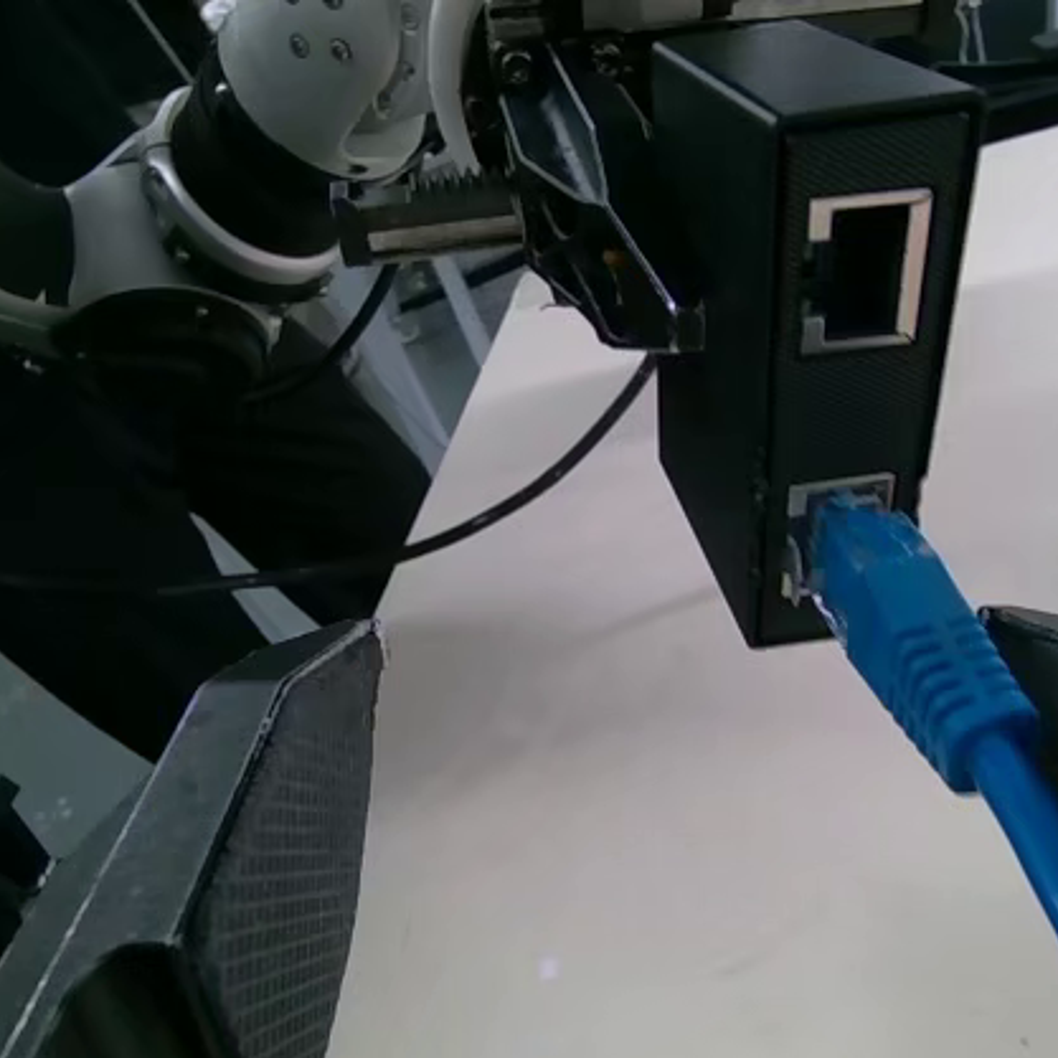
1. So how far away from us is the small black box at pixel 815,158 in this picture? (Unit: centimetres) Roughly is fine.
Depth: 10 centimetres.
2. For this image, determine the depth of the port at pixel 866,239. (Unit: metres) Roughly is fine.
About 0.11 metres.
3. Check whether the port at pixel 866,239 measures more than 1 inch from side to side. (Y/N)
N.
